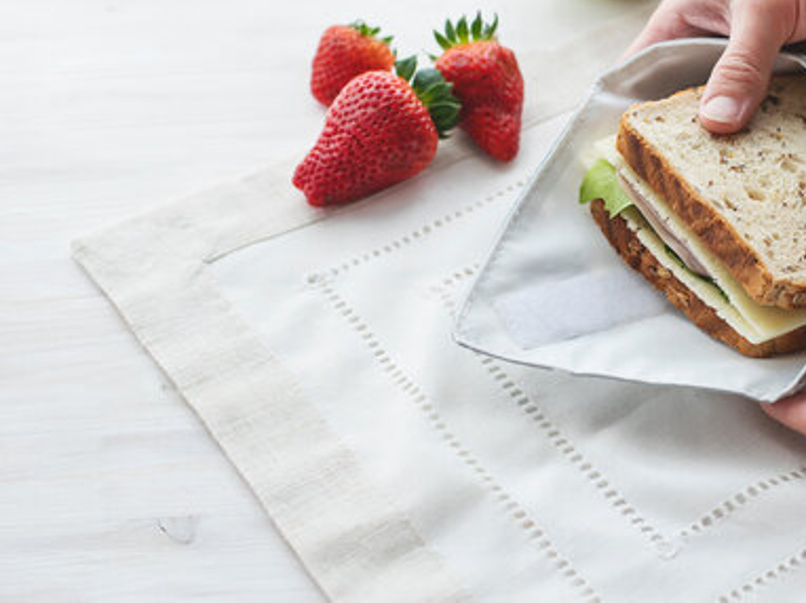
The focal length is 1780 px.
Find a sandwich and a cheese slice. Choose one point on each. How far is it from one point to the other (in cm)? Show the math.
Sandwich: at (733, 209), depth ≈ 67.0 cm
Cheese slice: at (731, 287), depth ≈ 66.2 cm
Offset in the image plane ≈ 2.9 cm
Depth offset = 67.0 − 66.2 = 0.8 cm
Distance = √(offset in the image plane² + depth offset²) = √(2.9² + 0.8²) = 3.0 cm
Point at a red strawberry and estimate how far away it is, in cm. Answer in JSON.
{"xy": [378, 133], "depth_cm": 72.2}
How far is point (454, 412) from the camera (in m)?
0.66
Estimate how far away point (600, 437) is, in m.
0.66
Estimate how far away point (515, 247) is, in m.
0.69
